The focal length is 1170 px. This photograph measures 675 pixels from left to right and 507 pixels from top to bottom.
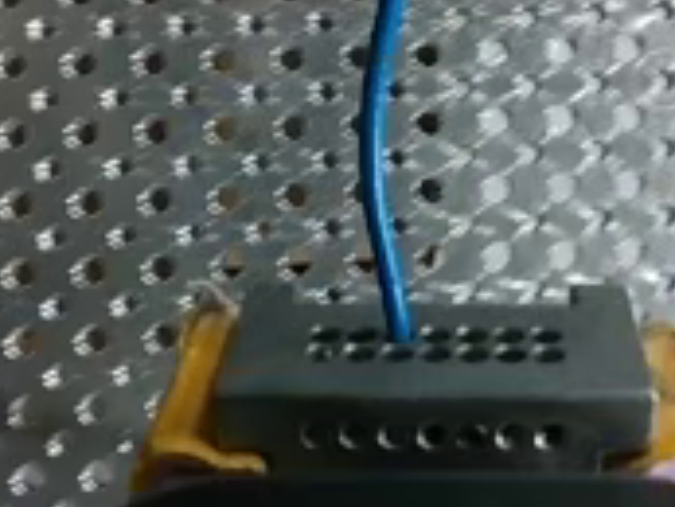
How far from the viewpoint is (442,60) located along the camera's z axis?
1.124 ft

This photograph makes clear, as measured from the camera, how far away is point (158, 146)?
0.35 meters

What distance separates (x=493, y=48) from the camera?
1.129ft

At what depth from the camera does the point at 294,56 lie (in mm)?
348

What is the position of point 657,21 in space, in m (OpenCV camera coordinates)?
(0.094, -0.068, 0.340)

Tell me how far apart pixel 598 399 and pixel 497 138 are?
237 millimetres

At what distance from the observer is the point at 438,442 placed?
11.5cm

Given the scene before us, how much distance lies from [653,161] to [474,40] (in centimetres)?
6.4

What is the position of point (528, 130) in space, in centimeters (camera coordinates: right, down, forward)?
(5.6, -3.6, 34.2)

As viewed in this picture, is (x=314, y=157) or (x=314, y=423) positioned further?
(x=314, y=157)

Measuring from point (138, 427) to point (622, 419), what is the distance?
0.26 meters

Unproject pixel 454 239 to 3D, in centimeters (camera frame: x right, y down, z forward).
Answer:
(3.5, -0.4, 34.3)

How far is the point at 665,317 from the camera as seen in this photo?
0.34 m

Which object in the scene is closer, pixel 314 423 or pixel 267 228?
pixel 314 423

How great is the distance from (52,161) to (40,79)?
0.02 metres

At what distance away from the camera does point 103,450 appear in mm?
349

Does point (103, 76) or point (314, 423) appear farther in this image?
point (103, 76)

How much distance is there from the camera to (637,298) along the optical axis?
0.34 m

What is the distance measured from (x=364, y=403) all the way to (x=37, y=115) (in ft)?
0.84

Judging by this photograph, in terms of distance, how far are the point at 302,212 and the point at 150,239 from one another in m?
0.04

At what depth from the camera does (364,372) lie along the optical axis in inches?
4.59
